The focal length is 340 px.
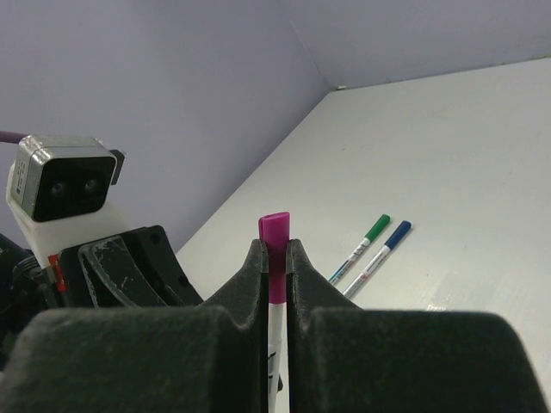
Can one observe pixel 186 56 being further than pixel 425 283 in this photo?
Yes

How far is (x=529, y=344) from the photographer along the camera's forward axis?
26.7cm

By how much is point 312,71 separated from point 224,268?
1.937 feet

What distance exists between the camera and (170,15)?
681 millimetres

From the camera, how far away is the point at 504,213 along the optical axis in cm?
36.0

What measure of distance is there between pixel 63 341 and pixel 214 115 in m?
0.79

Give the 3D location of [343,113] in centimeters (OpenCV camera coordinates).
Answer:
(14.2, -22.1, 76.3)

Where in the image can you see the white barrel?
(274, 335)

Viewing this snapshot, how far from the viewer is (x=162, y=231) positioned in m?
0.21

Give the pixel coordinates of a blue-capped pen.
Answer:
[380,255]

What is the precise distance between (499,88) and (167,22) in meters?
0.62

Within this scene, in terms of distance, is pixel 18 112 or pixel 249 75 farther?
pixel 249 75

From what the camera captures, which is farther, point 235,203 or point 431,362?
point 235,203

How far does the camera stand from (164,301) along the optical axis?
0.627ft

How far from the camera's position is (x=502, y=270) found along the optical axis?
12.56 inches

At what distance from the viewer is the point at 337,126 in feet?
2.41

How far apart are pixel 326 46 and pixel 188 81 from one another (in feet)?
1.17

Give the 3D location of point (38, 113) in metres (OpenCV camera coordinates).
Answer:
(-0.432, -0.174, 0.593)

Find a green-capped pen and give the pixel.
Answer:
(362, 245)

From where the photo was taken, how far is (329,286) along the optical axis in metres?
0.09
